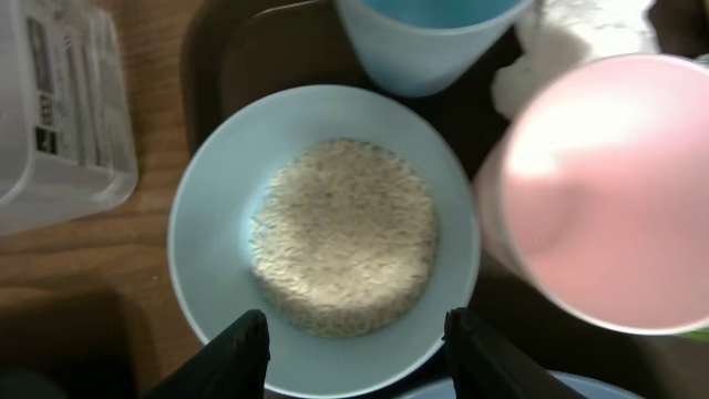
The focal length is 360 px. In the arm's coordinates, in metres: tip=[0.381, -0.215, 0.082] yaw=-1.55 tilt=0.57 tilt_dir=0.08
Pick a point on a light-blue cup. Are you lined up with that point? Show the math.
Light-blue cup: at (419, 39)
Spot straight below the gripper: (360, 289)
Gap right in the image ≈ 0.019 m
Gap up in the image ≈ 0.085 m
Image right, in the arm's axes = (cos(yaw), sin(yaw)) = (cos(-1.55), sin(-1.55)) = (0.021, -1.000)
Image up, in the arm's axes = (-sin(yaw), cos(yaw)) = (1.000, 0.021)
Move = gap right * image right + gap up * image up = 0.019 * (0.021, -1.000) + 0.085 * (1.000, 0.021) = (0.085, -0.017) m
Target = tip + move = (0.381, -0.215) + (0.085, -0.017) = (0.466, -0.232) m
Length of the move = sqrt(0.085^2 + (-0.017)^2) = 0.087 m
Lined up (within 0.02 m)? 0.087 >= 0.02, so no
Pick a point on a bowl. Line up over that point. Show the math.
Bowl: at (321, 367)
Spot straight below the gripper: (360, 289)
Gap right in the image ≈ -0.016 m
Gap up in the image ≈ -0.030 m
Image right, in the arm's axes = (cos(yaw), sin(yaw)) = (cos(-1.55), sin(-1.55)) = (0.021, -1.000)
Image up, in the arm's axes = (-sin(yaw), cos(yaw)) = (1.000, 0.021)
Move = gap right * image right + gap up * image up = -0.016 * (0.021, -1.000) + (-0.030) * (1.000, 0.021) = (-0.030, 0.015) m
Target = tip + move = (0.381, -0.215) + (-0.030, 0.015) = (0.351, -0.200) m
Length of the move = sqrt((-0.030)^2 + 0.015^2) = 0.034 m
Lined up before the move (within 0.02 m)? 0.034 >= 0.02, so no
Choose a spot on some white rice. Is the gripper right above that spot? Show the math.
White rice: at (343, 234)
Spot straight below the gripper: (360, 289)
Gap right in the image ≈ -0.008 m
Gap up in the image ≈ 0.025 m
Image right, in the arm's axes = (cos(yaw), sin(yaw)) = (cos(-1.55), sin(-1.55)) = (0.021, -1.000)
Image up, in the arm's axes = (-sin(yaw), cos(yaw)) = (1.000, 0.021)
Move = gap right * image right + gap up * image up = -0.008 * (0.021, -1.000) + 0.025 * (1.000, 0.021) = (0.025, 0.009) m
Target = tip + move = (0.381, -0.215) + (0.025, 0.009) = (0.406, -0.206) m
Length of the move = sqrt(0.025^2 + 0.009^2) = 0.027 m
Lined up (within 0.02 m)? 0.027 >= 0.02, so no
